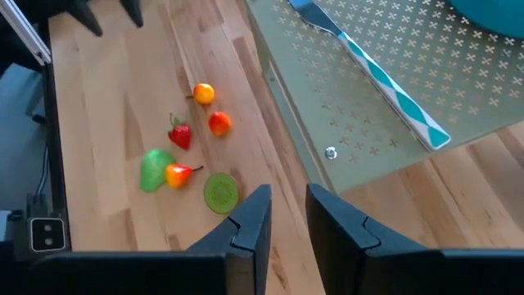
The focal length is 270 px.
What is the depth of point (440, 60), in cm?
20.7
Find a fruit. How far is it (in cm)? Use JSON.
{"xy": [219, 122], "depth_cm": 36.3}
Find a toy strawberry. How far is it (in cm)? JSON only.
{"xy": [178, 134], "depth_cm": 36.4}
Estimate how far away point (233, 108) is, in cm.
39.2
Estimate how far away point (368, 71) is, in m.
0.208
